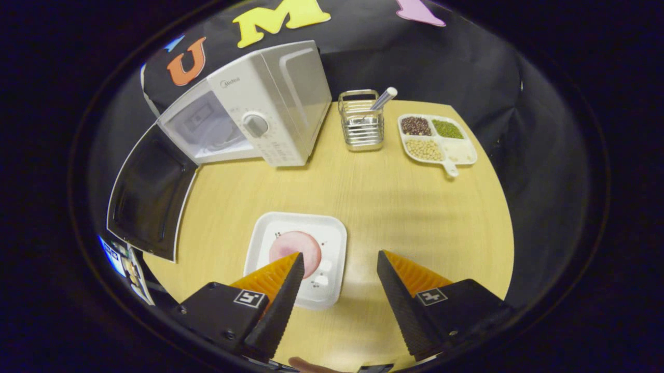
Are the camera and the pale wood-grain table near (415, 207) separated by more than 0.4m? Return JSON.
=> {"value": false}
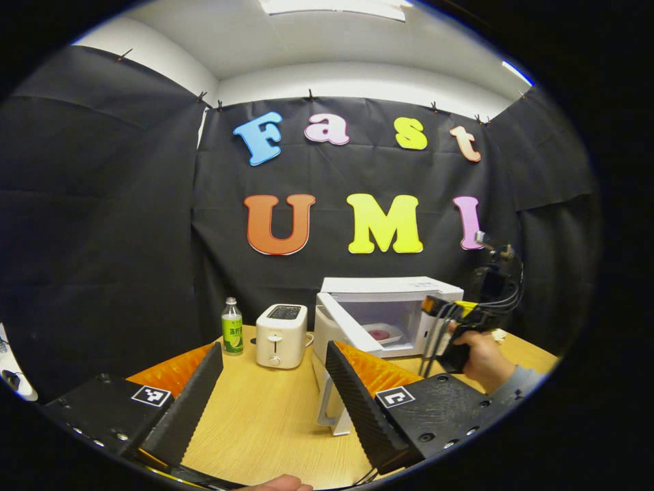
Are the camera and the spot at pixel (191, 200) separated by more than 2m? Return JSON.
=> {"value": false}
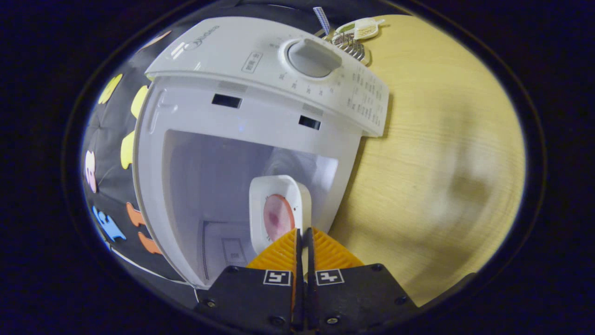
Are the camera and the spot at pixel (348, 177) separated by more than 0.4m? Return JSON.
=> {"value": false}
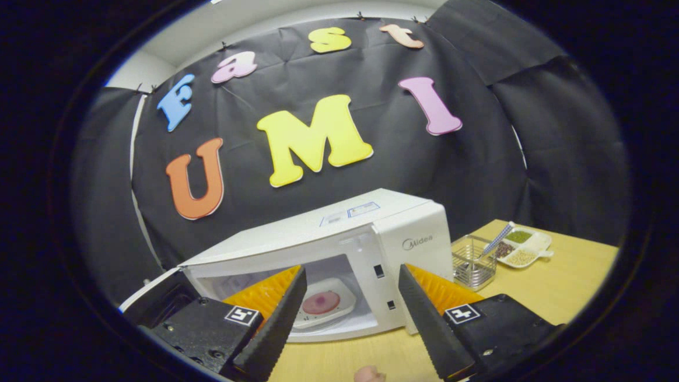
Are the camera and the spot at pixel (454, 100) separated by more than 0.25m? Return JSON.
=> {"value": true}
